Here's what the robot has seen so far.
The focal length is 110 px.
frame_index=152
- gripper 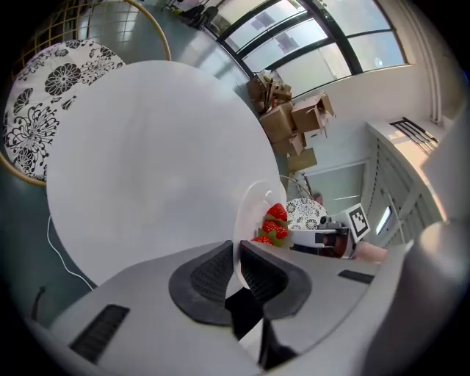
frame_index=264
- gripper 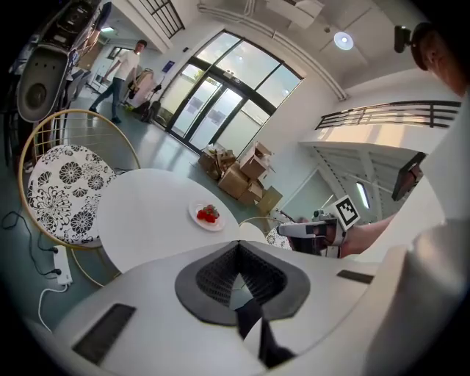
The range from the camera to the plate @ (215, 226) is 15.4 inches.
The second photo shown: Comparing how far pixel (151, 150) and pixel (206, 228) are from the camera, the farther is pixel (151, 150).
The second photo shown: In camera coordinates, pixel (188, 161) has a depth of 105.1 inches.
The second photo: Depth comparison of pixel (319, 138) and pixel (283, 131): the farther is pixel (283, 131).
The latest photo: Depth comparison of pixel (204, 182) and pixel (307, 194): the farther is pixel (307, 194).
